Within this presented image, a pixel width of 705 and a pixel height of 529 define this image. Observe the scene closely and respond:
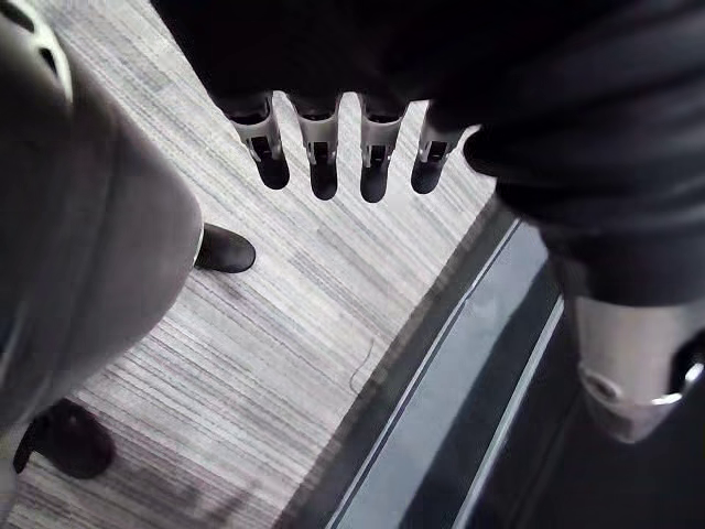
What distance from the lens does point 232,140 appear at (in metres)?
0.53

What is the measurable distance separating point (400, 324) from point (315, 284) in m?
0.18

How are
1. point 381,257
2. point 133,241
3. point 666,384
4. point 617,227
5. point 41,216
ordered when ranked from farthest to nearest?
point 381,257 > point 133,241 > point 41,216 > point 666,384 > point 617,227

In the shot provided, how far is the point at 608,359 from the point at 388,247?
0.55 metres

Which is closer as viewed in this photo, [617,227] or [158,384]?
[617,227]

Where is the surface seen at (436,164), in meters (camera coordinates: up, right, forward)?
(0.049, 0.034, 0.151)

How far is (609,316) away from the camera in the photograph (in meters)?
0.08

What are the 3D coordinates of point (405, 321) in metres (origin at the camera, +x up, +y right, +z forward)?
(-0.091, 0.084, 0.637)

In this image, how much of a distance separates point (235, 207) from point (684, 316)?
1.773 feet

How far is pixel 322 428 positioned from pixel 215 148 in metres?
0.48

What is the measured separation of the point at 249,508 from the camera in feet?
1.72

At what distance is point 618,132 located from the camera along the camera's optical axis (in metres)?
0.05

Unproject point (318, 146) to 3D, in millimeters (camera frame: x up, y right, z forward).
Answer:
(56, -19, 147)

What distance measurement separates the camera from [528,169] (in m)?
0.06

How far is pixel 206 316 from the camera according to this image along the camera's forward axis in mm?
506

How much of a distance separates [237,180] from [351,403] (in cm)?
42.2

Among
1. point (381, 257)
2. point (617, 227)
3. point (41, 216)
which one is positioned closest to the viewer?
point (617, 227)

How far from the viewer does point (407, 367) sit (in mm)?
557

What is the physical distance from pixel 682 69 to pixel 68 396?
0.62 meters

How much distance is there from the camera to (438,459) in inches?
20.56

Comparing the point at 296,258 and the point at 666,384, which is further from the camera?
the point at 296,258

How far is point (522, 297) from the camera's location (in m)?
0.59
